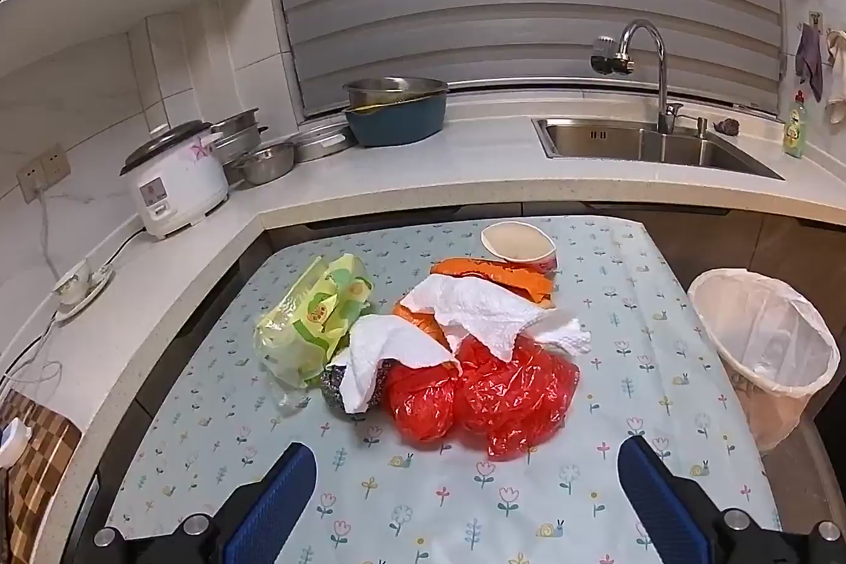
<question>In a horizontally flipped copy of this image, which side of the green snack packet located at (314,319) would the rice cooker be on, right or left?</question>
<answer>Right.</answer>
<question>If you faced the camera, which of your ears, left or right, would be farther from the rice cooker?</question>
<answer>Left.</answer>
